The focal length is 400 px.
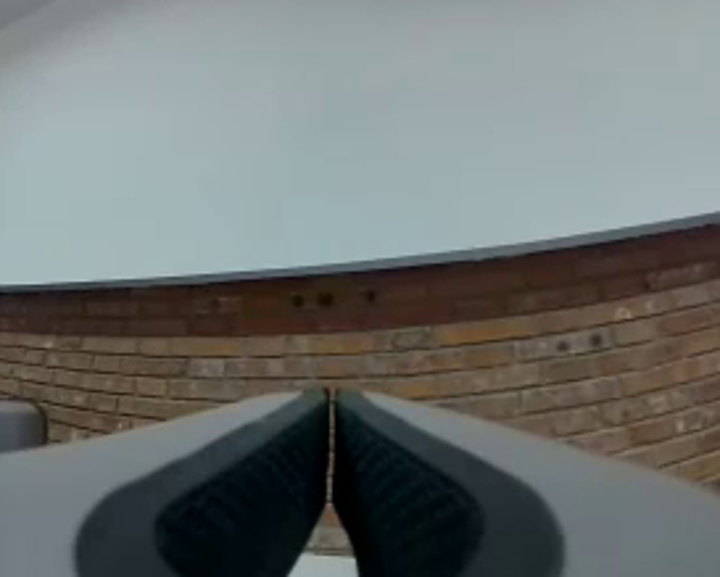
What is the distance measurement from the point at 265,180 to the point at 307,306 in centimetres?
35.8

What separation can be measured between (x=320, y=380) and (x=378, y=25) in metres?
1.077

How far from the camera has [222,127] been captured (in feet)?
3.564

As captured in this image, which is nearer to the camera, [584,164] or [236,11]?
[584,164]

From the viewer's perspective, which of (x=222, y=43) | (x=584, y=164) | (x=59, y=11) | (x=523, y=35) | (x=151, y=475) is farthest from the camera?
(x=59, y=11)

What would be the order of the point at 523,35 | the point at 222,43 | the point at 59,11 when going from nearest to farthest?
the point at 523,35 < the point at 222,43 < the point at 59,11

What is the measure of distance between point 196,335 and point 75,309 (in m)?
0.514

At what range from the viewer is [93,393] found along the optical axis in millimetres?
1117

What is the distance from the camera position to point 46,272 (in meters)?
1.081

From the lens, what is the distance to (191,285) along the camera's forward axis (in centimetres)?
114.4

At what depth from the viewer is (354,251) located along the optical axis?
36.58 inches

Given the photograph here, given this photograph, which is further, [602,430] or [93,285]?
[93,285]

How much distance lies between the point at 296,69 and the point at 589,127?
862mm

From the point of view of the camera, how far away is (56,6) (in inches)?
61.92

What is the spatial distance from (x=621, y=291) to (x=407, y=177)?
0.615m

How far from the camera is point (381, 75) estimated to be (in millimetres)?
1034

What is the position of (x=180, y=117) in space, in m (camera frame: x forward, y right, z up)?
(1.132, -0.585, 0.541)

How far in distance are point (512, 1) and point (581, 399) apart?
1.167 m

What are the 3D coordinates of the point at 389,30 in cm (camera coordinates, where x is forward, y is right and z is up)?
(107.3, 10.3, 79.6)

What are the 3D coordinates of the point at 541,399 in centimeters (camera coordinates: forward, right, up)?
(91.9, 42.4, -26.9)

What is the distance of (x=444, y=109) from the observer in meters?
0.974

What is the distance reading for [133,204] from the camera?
3.537ft
